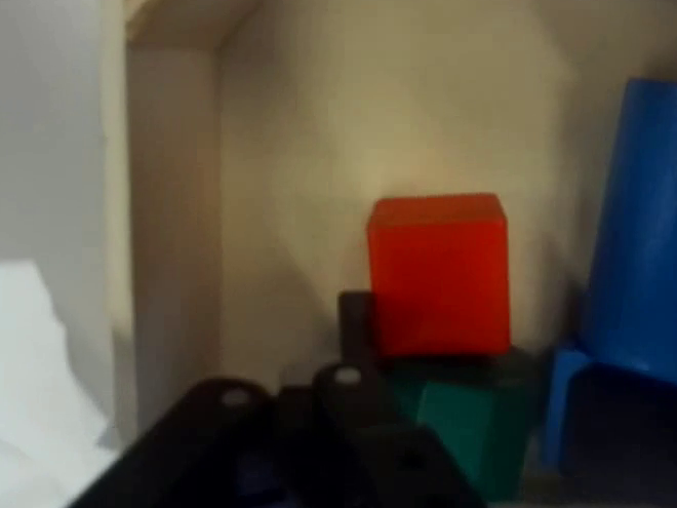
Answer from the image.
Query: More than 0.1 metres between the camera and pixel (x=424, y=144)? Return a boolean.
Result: True
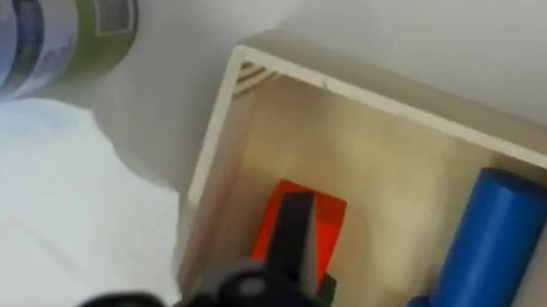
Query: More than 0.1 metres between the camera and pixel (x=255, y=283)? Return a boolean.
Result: True
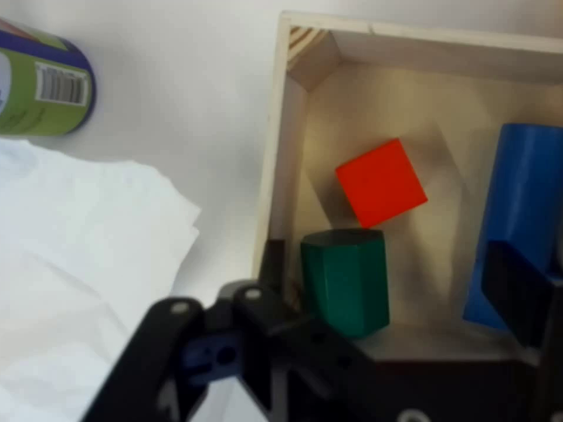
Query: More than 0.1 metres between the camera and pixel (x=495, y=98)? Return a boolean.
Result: True
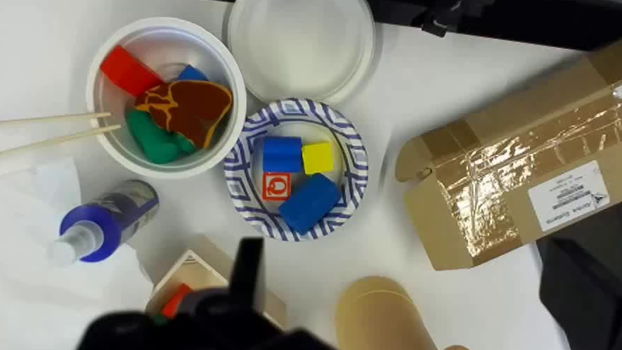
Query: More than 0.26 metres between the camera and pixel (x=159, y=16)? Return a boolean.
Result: True
